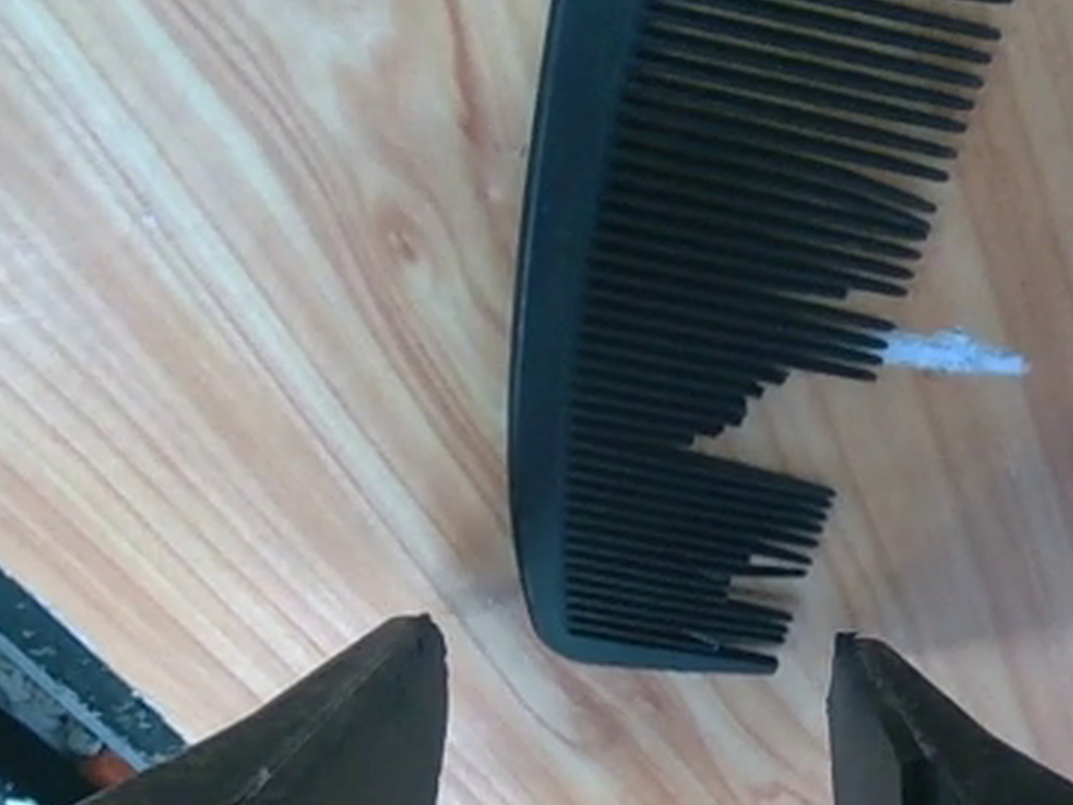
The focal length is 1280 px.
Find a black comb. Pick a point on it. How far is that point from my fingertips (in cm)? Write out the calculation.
Where the fingertips would meet: at (630, 654), depth ≈ 14.9 cm
Black comb: at (761, 76), depth ≈ 10.8 cm
Ahead = object depth − fingertip depth = 10.8 − 14.9 = -4.1 cm
Right of the fingertips ≈ 1.3 cm
Down from the fingertips ≈ -5.4 cm
Distance = √(ahead² + right² + down²) = √((-4.1)² + 1.3² + (-5.4)²) = 6.9 cm
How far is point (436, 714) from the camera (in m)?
0.145
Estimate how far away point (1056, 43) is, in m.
0.104
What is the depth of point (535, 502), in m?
0.141
